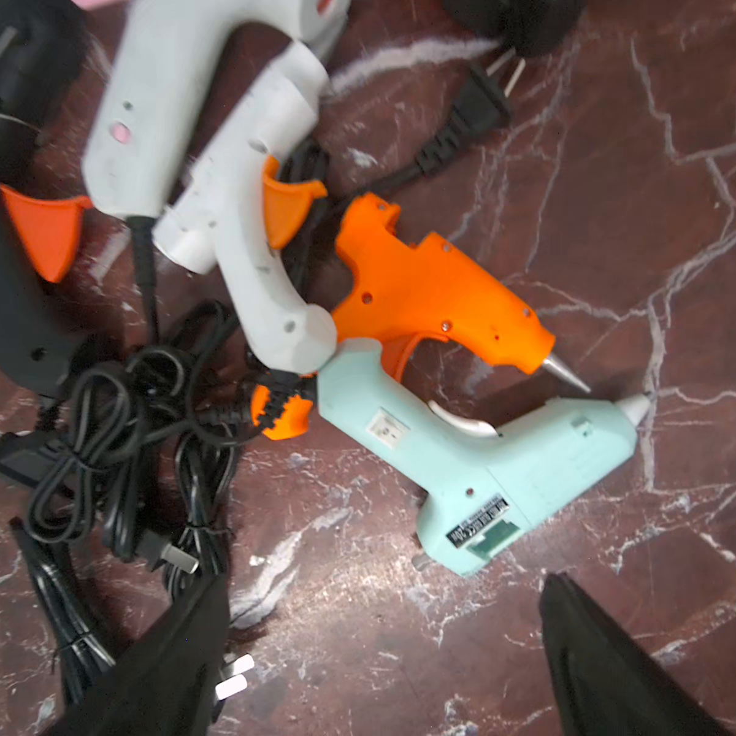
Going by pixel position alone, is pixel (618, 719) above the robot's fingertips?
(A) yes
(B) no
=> B
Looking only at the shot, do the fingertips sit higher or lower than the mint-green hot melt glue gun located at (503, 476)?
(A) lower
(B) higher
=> A
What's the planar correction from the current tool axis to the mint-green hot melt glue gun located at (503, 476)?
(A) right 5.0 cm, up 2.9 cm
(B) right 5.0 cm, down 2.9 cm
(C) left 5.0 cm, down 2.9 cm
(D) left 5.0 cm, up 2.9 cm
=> B
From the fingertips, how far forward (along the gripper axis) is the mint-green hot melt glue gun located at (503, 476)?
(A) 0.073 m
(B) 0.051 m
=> A
